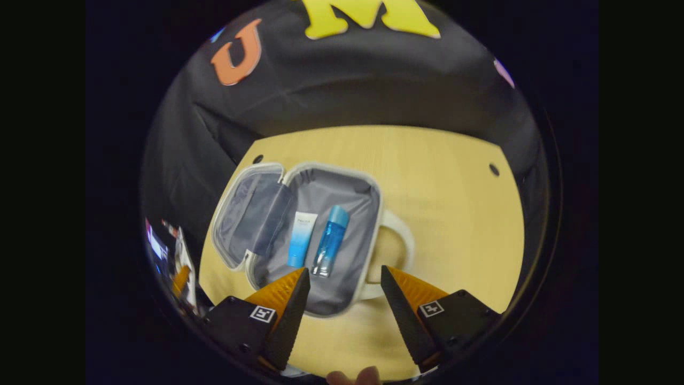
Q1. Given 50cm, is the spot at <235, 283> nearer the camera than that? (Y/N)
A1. Y

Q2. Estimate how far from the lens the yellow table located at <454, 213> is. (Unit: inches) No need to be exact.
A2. 12in

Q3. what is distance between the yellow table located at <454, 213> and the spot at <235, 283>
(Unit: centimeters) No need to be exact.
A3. 54cm

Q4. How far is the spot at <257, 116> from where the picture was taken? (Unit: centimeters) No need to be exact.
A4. 50cm

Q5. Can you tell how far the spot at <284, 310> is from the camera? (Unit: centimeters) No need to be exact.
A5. 8cm

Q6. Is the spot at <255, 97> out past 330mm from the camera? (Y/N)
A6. Y

